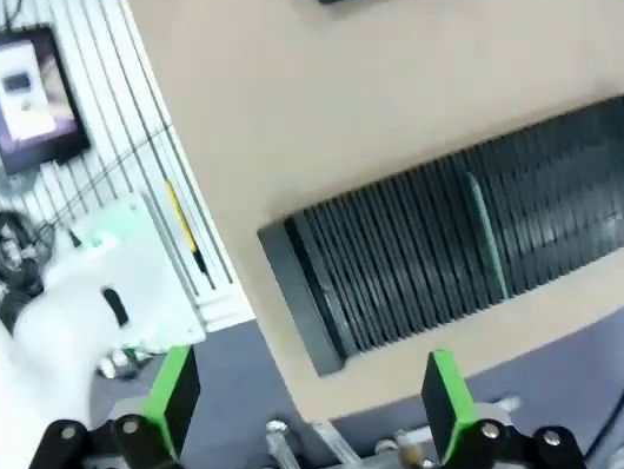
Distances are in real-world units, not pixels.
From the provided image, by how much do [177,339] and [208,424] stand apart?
1.169 metres

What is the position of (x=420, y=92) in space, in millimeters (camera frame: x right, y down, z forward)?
(116, -150, 420)

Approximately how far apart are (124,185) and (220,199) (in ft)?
0.757

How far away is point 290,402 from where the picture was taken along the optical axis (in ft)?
5.053

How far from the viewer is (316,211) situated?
428 mm

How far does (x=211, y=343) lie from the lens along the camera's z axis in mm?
1507

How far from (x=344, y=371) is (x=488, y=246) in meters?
0.225

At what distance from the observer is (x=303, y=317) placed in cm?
42.9

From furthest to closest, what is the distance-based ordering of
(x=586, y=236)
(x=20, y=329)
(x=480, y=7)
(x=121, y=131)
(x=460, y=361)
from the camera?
(x=121, y=131), (x=460, y=361), (x=586, y=236), (x=480, y=7), (x=20, y=329)

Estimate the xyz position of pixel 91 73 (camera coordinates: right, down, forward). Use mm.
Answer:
(-337, -248, 553)

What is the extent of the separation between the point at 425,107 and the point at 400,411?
1.380 metres

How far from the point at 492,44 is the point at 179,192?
17.99 inches

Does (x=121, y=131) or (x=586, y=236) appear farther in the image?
(x=121, y=131)

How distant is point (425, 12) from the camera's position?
0.399 metres

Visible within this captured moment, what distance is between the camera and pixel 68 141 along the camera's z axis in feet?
1.789

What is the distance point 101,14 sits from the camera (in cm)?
53.0

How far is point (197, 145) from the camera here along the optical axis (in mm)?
441

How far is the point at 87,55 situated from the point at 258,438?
5.047 ft

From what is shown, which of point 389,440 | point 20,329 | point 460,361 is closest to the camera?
point 20,329

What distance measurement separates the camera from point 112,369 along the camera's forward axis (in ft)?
1.961

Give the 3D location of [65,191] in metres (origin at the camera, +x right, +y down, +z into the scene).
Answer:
(-0.397, -0.071, 0.597)

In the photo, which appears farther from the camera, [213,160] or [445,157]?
[213,160]

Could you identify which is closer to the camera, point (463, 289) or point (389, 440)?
point (463, 289)
